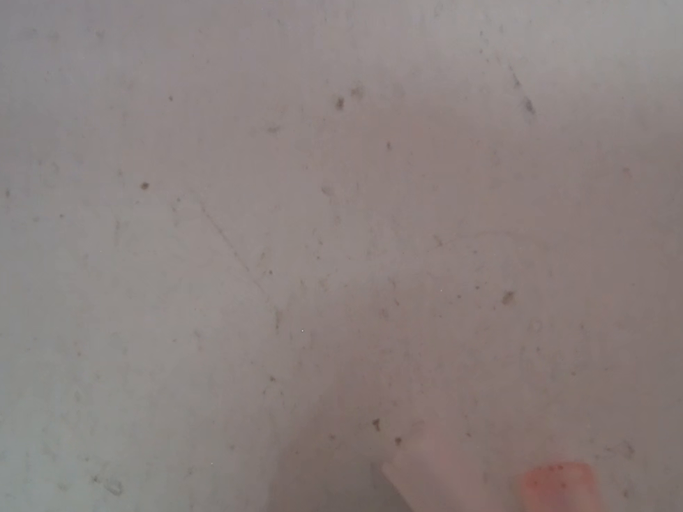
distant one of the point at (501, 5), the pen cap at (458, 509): The point at (501, 5)
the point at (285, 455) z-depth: 11.0 cm
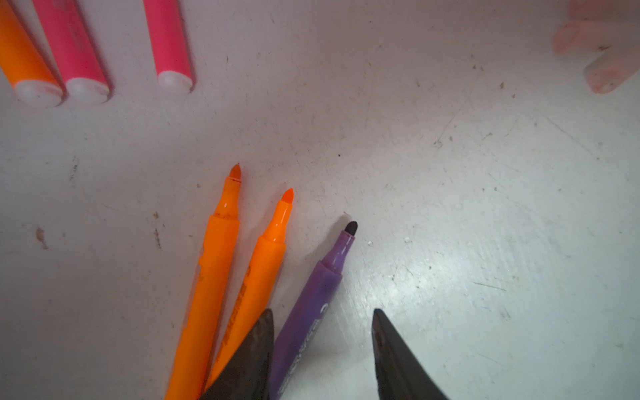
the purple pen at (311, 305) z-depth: 10.8 cm
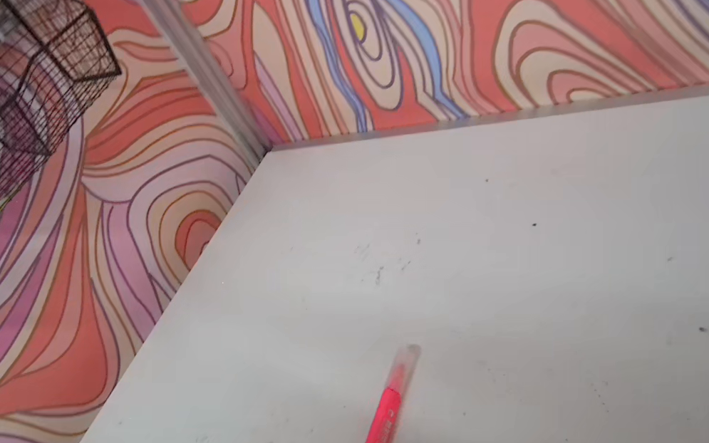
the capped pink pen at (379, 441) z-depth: 37.7 cm
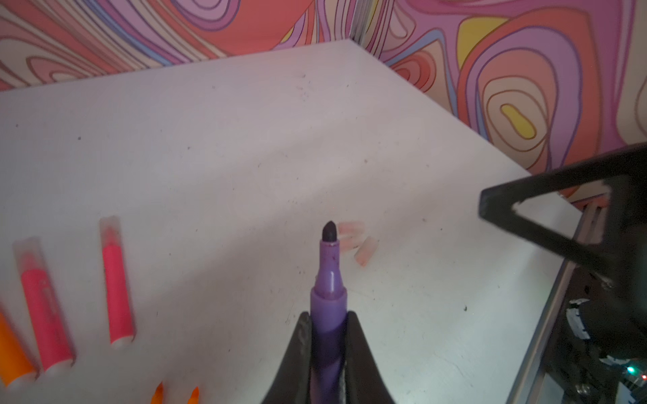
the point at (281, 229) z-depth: 30.1 cm
